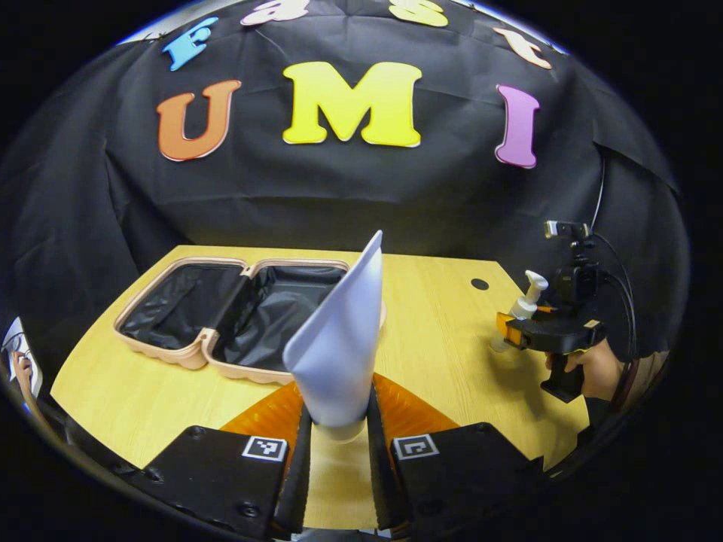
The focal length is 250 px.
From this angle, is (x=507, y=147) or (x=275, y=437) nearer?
(x=275, y=437)

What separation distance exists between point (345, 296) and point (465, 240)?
2.181 feet

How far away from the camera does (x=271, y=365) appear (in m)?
0.334

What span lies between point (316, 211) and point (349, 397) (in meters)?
0.568

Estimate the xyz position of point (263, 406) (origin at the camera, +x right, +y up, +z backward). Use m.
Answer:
(-0.046, -0.075, -0.091)

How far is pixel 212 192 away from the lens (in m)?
0.543

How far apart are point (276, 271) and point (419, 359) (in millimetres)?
367

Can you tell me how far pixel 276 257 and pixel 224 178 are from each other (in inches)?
11.62

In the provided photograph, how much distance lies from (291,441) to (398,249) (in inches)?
24.86

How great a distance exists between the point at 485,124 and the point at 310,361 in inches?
26.84

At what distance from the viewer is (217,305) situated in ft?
1.253

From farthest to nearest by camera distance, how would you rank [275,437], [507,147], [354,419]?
[507,147]
[354,419]
[275,437]

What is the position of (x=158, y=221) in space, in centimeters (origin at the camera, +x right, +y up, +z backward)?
(-68.2, 19.6, -57.7)

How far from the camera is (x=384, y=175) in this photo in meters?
0.538

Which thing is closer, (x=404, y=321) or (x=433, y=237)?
(x=404, y=321)

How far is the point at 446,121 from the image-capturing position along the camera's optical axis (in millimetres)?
450

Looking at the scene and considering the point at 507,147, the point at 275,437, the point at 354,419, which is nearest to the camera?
the point at 275,437

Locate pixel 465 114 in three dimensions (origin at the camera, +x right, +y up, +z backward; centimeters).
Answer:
(27.1, 44.3, -43.1)

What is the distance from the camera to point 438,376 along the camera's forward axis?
35.3 cm

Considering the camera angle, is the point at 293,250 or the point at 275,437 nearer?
the point at 275,437

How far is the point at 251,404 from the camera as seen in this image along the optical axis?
26.6 centimetres

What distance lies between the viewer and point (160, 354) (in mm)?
257

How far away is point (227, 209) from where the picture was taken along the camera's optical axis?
22.65 inches
